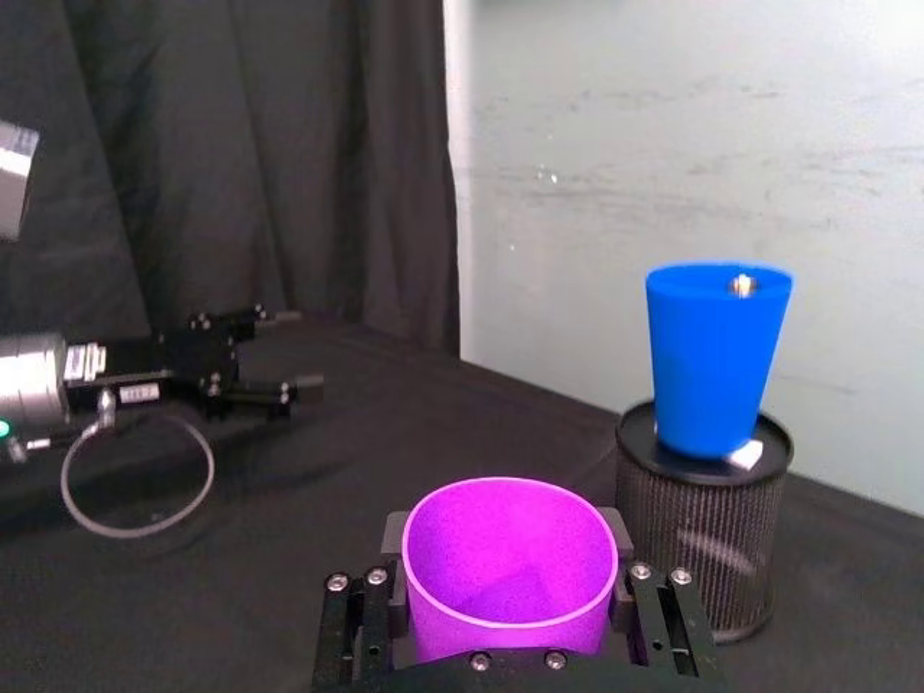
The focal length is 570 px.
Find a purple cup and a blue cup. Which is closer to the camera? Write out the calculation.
Purple cup: pixel (511, 562), depth ≈ 16.7 cm
Blue cup: pixel (716, 314), depth ≈ 23.4 cm
Compare the depths: 16.7 < 23.4
Answer: purple cup
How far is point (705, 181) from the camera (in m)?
0.696
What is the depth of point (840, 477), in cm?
67.7
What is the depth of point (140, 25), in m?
0.677
